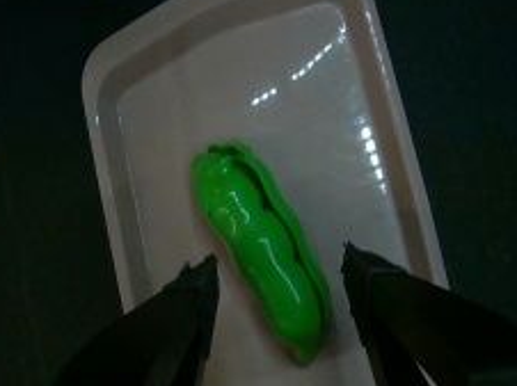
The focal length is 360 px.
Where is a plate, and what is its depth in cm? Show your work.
Location: (284, 55)
Edge pixels: (122, 292), (429, 211)
Apparent span = sqrt((429 - 122)^2 + (292 - 211)^2) = 318 px
True span: about 15.2 cm
Distance from the camera = focal length * true span / apparent span = 360 * 15.2 / 318 = 17.2 cm
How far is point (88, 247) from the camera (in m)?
0.187
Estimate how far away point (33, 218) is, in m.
0.190
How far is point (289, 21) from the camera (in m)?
0.188
